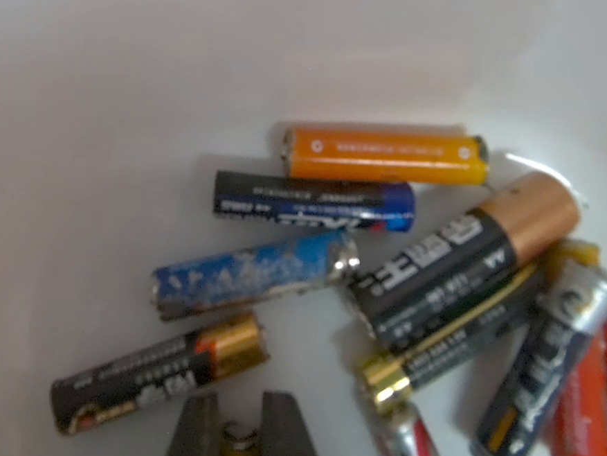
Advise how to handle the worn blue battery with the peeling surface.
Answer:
Grip its sides gently; don't puncture it.
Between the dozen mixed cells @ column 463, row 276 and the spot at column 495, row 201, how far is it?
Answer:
Going straight from the spot at column 495, row 201 to the dozen mixed cells @ column 463, row 276 covers 1.8 centimeters.
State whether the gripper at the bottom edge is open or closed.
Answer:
Open.
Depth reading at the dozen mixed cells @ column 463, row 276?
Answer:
The dozen mixed cells @ column 463, row 276 lies at roughly 10.2 centimeters from the camera.
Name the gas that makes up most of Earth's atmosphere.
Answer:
Nitrogen.
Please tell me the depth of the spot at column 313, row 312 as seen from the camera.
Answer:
Measured from the camera, the spot at column 313, row 312 is 11.0 centimeters away.
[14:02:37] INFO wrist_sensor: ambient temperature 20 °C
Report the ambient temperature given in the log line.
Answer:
20 °C
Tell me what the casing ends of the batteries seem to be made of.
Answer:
The ends seem to be made of metal.
